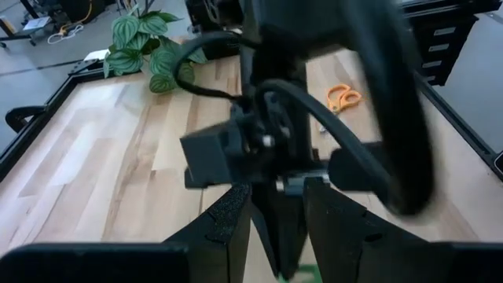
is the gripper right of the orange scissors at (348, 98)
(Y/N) N
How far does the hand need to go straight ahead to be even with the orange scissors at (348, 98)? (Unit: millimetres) 340 millimetres
